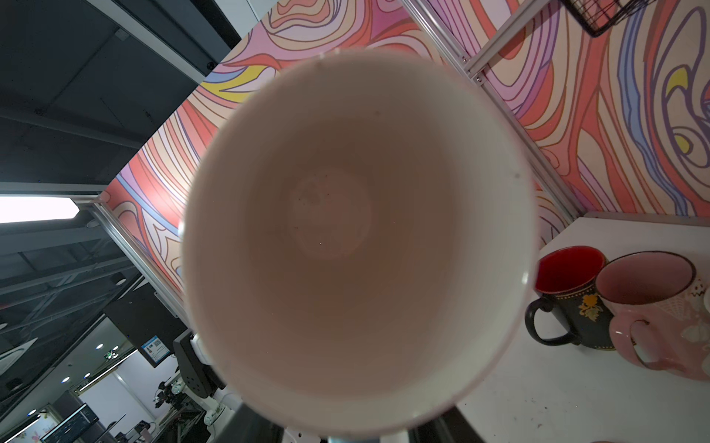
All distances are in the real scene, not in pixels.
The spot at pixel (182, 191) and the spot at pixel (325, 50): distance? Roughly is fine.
approx. 0.55 m
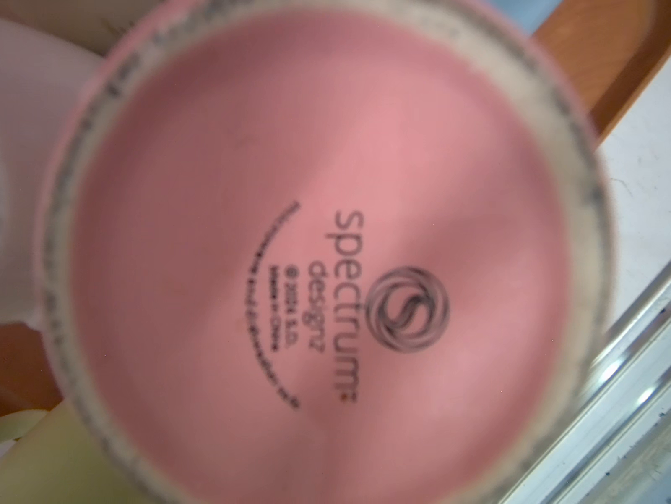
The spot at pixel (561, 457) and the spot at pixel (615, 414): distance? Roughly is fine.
approx. 0.04 m
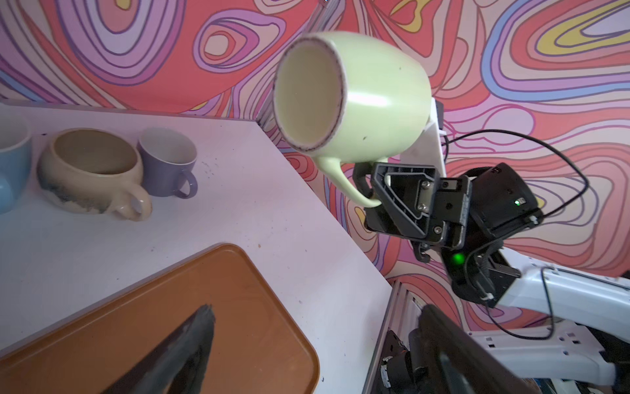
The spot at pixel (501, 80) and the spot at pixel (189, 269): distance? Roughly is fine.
approx. 0.74 m
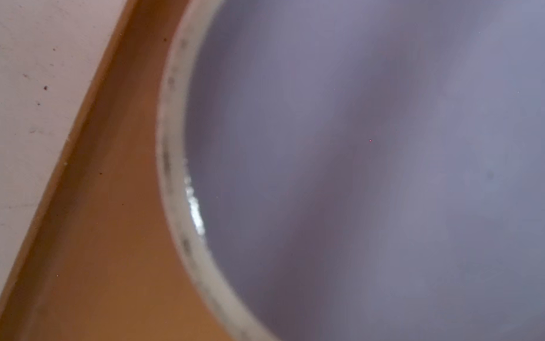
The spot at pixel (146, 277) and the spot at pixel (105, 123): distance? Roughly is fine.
approx. 0.06 m
